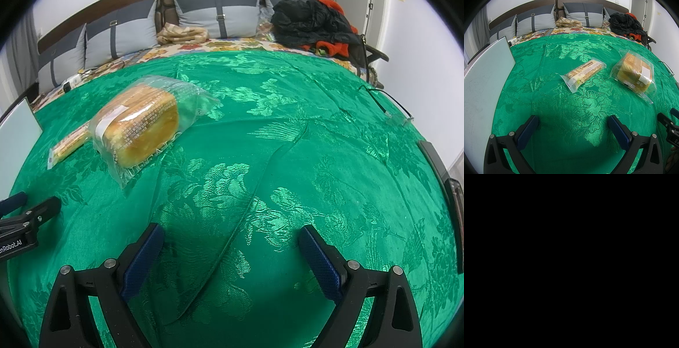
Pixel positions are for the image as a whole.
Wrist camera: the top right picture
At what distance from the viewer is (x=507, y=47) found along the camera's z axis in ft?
0.499

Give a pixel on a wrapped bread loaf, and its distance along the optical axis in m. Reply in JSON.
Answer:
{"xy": [634, 72], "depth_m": 0.110}

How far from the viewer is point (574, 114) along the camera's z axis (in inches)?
4.57

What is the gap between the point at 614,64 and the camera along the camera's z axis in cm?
19.2

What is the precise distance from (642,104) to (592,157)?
0.133 m

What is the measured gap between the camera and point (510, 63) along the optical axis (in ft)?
0.582

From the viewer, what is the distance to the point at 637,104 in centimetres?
11.9

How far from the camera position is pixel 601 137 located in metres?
0.094

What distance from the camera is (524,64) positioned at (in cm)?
19.6

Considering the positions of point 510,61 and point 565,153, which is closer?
point 565,153

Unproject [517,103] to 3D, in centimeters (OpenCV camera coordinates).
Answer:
(-9.9, 2.2, 12.5)

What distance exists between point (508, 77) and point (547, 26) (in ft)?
3.255

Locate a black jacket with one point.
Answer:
(625, 25)

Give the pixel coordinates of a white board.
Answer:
(484, 83)

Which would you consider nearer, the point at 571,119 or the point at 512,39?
the point at 571,119

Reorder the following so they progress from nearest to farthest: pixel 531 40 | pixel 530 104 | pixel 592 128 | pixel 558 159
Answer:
pixel 558 159 → pixel 592 128 → pixel 530 104 → pixel 531 40

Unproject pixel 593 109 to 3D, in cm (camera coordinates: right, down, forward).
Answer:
(3.2, 2.6, 12.0)

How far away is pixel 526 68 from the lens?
182 millimetres

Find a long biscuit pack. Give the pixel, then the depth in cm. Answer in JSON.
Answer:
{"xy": [583, 73], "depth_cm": 14.1}

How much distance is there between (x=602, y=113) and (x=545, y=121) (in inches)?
3.36

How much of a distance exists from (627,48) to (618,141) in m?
0.399
